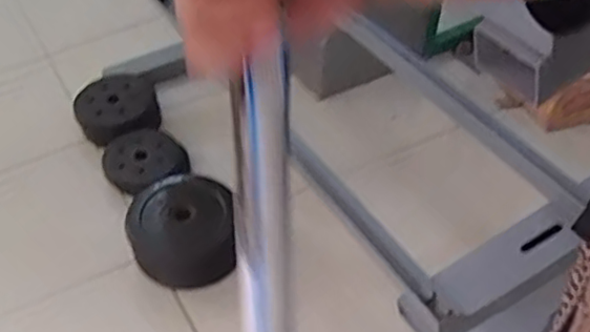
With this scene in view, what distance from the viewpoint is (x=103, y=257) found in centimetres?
122.5

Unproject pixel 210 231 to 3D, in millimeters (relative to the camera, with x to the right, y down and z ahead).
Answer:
(-159, 120, 1152)

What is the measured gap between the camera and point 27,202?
4.420ft

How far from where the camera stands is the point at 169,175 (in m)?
1.249

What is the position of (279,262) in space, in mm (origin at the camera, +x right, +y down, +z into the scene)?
(-7, 36, 240)

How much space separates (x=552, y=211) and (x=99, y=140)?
911mm

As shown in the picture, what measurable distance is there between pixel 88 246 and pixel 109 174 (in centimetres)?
15.5

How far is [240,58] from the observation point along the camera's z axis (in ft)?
0.719

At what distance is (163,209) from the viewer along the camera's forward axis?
3.905 ft

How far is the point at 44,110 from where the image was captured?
5.197ft

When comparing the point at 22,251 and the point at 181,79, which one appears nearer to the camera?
the point at 22,251

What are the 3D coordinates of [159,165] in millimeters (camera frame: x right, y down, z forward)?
(-285, 0, 1301)

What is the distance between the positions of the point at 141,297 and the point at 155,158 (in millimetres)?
289

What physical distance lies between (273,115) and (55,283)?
1.102m

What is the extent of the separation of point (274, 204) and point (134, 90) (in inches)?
52.68

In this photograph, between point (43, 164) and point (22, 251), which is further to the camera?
point (43, 164)

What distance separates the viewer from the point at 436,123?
152.1 centimetres

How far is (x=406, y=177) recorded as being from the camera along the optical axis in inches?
60.47

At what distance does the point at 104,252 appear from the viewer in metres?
1.231

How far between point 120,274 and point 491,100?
35.11 inches
